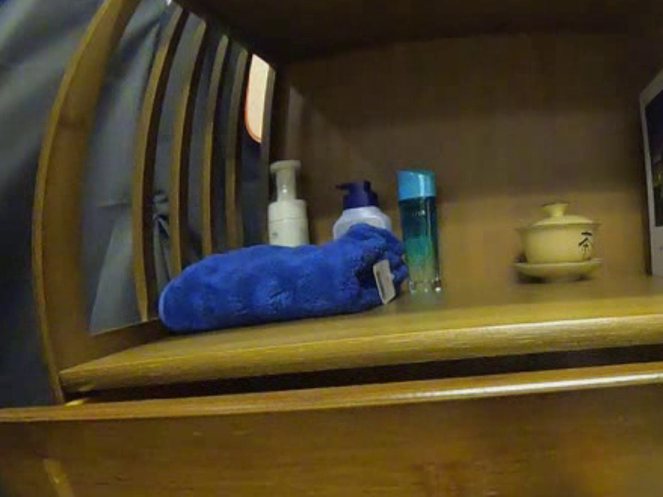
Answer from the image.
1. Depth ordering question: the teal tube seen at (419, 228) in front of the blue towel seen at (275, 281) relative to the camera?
no
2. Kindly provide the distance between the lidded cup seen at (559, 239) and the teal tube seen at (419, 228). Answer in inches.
6 inches
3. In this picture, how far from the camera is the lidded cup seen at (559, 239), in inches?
18 inches
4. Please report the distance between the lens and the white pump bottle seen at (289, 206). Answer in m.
0.62 meters
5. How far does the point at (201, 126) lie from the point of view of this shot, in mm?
521 millimeters
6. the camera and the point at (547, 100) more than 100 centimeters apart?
no
